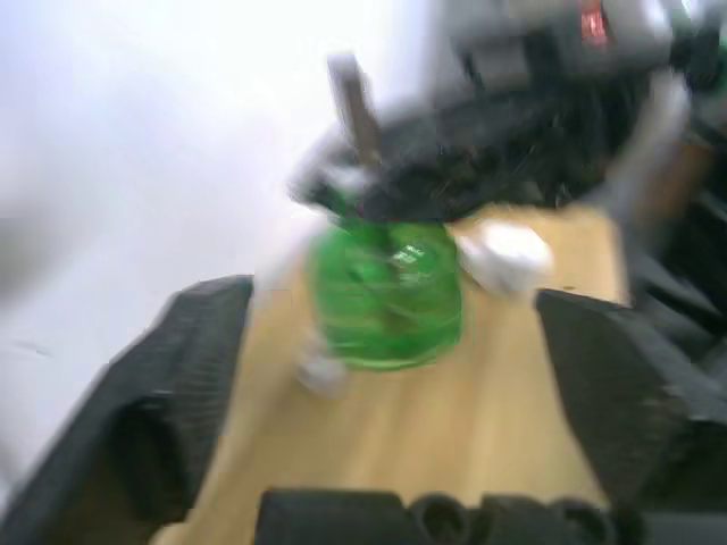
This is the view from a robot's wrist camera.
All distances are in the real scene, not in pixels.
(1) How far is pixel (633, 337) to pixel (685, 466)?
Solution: 2.0 cm
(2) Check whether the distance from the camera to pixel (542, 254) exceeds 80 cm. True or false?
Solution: false
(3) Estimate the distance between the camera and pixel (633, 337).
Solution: 7.3 cm
